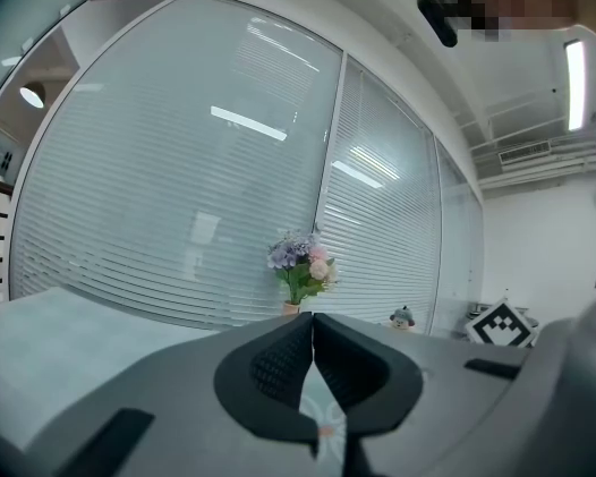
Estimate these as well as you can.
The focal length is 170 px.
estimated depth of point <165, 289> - 41.5 cm.
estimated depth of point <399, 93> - 94.9 cm.
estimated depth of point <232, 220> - 50.3 cm.
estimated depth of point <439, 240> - 105.5 cm.
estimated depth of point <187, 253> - 44.6 cm.
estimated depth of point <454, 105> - 152.6 cm.
